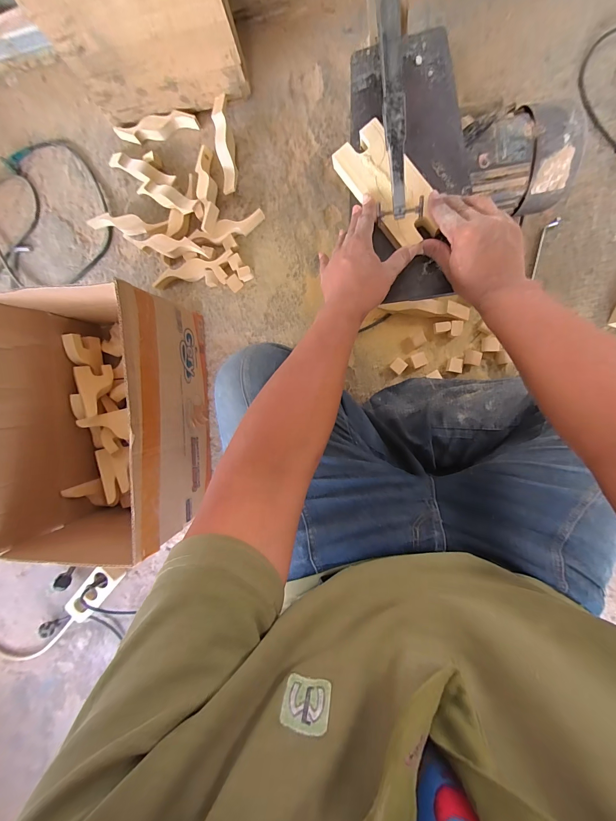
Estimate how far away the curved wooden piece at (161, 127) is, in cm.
66.0
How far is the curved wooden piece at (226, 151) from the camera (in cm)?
63.1
